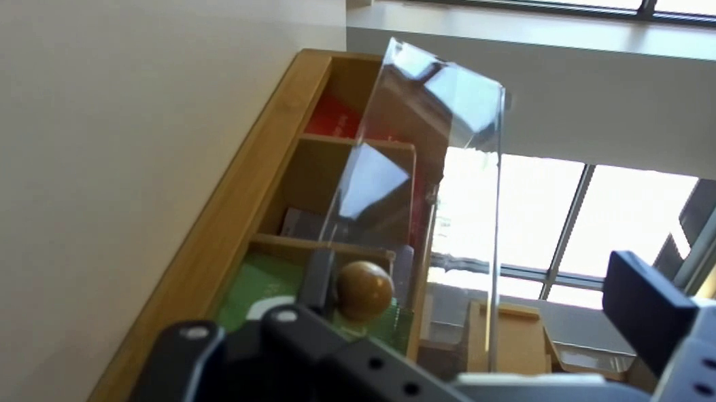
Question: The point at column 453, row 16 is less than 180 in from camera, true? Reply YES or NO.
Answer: YES

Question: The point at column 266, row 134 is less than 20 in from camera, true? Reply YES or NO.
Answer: YES

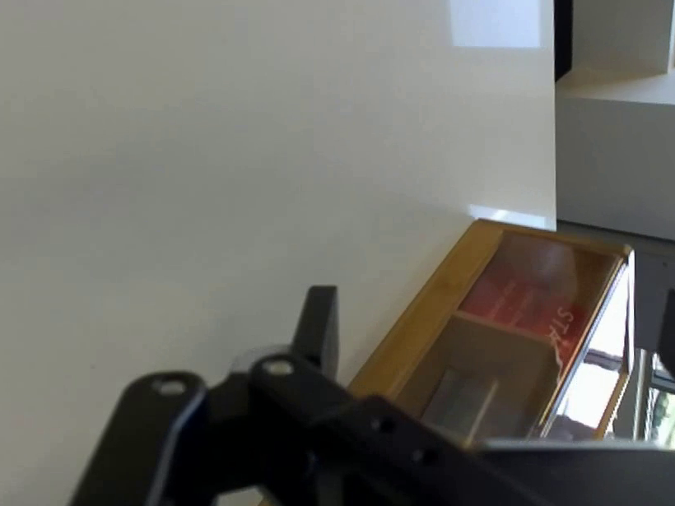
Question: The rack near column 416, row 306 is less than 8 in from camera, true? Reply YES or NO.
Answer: NO

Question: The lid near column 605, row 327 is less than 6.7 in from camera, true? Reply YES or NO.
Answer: NO

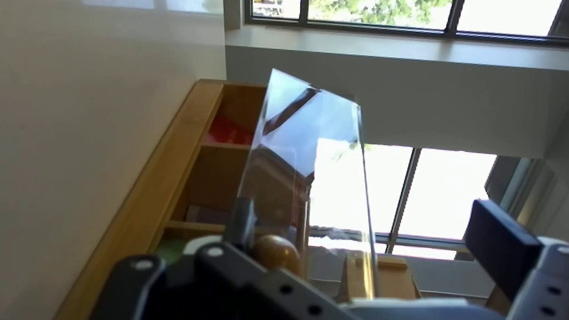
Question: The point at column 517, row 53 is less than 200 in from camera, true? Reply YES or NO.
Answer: YES

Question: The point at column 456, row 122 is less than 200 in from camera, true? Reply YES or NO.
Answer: YES

